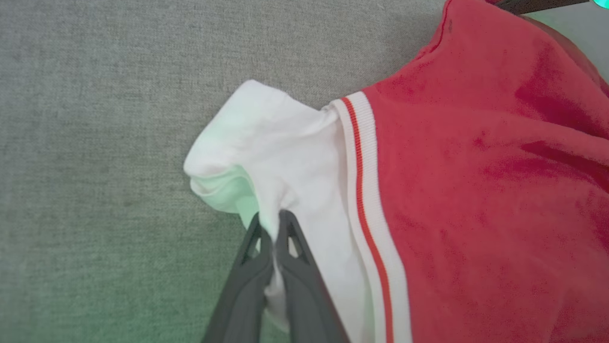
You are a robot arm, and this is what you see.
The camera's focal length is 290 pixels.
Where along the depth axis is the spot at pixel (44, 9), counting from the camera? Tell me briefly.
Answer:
Close to 11.5 cm.
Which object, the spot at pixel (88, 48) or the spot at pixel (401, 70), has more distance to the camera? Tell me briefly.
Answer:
The spot at pixel (401, 70) is deeper.
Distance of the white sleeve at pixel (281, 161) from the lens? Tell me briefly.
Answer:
Roughly 12.3 cm.
